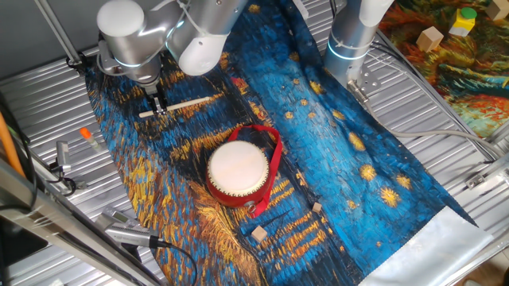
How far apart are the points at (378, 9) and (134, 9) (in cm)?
58.3
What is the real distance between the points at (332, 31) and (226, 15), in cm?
45.4
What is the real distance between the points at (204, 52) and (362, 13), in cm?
43.1
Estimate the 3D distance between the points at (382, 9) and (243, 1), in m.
0.424
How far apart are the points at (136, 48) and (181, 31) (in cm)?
11.6
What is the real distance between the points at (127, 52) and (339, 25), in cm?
56.9
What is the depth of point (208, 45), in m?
0.757
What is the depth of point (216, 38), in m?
0.752
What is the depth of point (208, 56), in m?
0.783
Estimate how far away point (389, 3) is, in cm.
92.7
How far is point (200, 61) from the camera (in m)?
0.780
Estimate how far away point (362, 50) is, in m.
1.057
